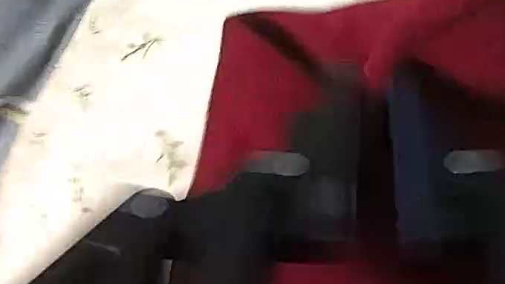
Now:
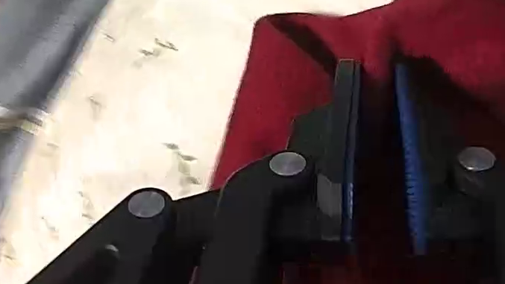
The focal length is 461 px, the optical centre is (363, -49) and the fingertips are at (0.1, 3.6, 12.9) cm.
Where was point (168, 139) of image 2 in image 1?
[156, 127]
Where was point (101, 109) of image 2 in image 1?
[89, 100]
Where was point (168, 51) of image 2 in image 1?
[155, 45]
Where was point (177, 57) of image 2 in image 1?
[164, 50]
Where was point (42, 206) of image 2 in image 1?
[31, 193]
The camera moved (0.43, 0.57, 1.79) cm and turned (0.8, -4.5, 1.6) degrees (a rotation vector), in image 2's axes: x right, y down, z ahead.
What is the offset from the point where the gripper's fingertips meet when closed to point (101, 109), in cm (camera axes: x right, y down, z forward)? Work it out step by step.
Same point in image 1: (89, 100)
Lens distortion: too large to triangulate
Depth by eye: about 17.8 cm
Right of the camera: about -12.1 cm
Down from the camera: about 7.3 cm
From the fingertips = (right, down, depth) - fingertips = (-12.1, 7.3, 17.8) - (0.1, 3.6, 12.9) = (-12.2, 3.7, 4.9) cm
Would the fingertips close on that exact spot? no
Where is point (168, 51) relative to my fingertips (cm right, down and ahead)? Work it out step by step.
Same point in image 1: (155, 45)
Lens distortion: too large to triangulate
Depth by eye: about 17.6 cm
Right of the camera: about -8.1 cm
Down from the camera: about 4.2 cm
From the fingertips = (right, down, depth) - fingertips = (-8.1, 4.2, 17.6) - (0.1, 3.6, 12.9) = (-8.2, 0.6, 4.7) cm
Would the fingertips close on that exact spot? no
